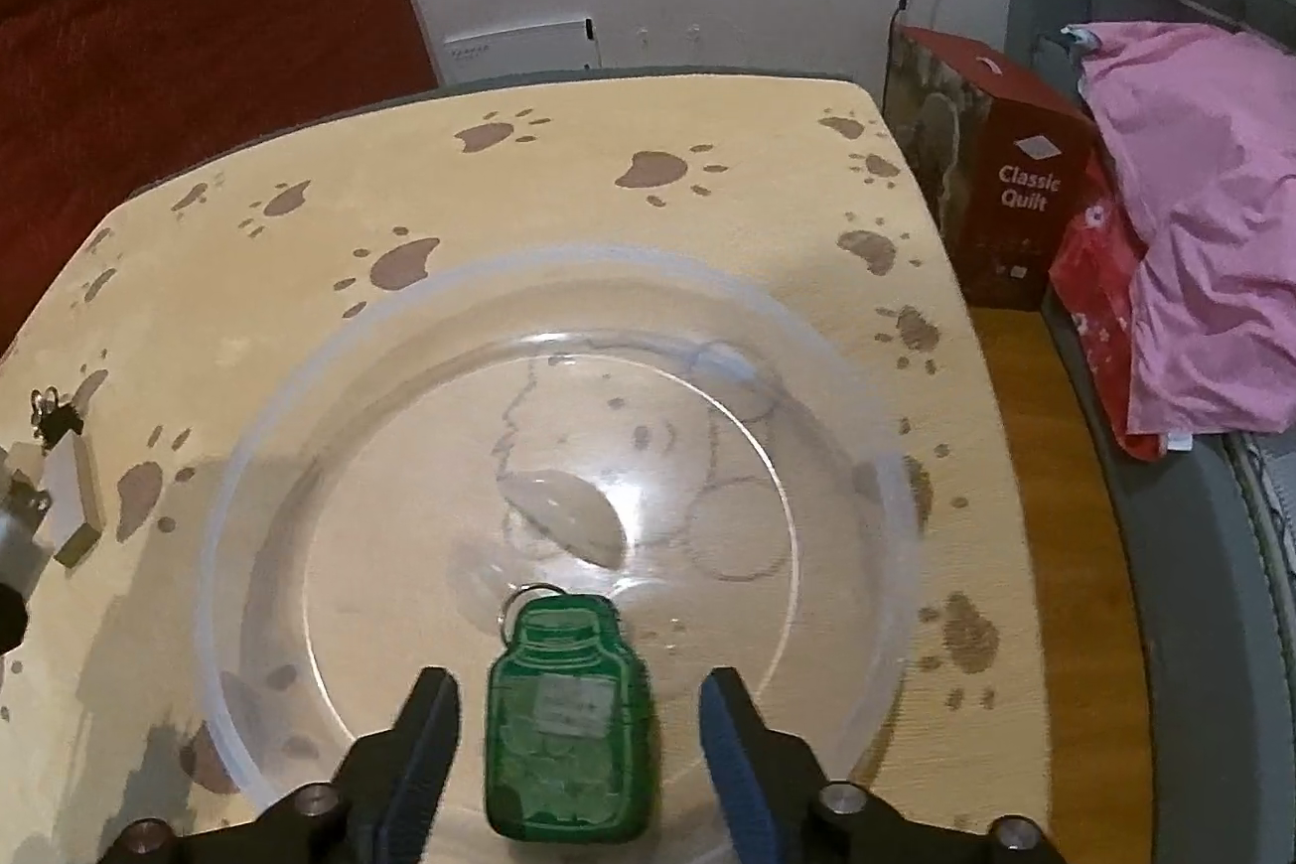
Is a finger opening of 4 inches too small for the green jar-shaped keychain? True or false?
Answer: false
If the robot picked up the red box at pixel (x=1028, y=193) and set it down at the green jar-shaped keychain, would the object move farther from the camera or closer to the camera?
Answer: closer
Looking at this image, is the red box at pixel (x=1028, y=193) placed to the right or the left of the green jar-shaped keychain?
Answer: right
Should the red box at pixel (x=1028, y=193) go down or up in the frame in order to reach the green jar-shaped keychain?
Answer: down
